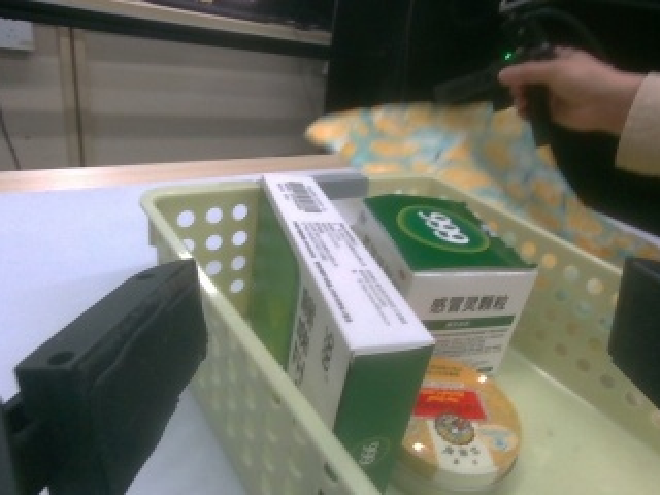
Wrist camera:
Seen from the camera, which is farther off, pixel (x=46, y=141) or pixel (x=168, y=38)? Pixel (x=46, y=141)
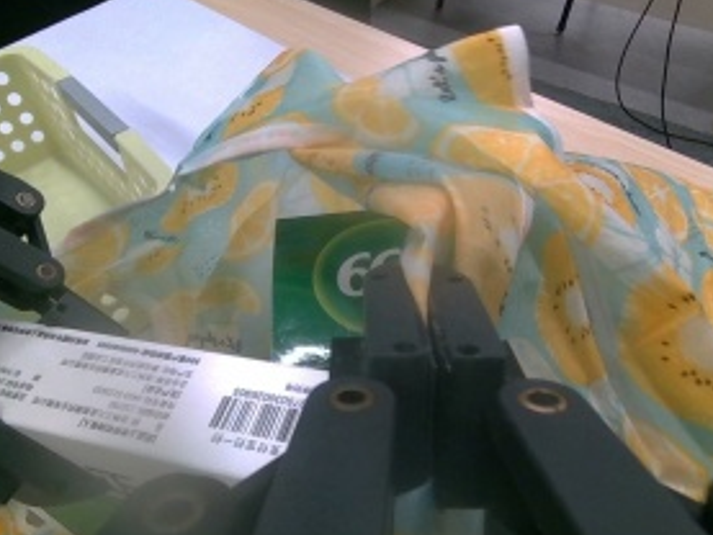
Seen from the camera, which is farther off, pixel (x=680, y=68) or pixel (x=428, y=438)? Pixel (x=680, y=68)
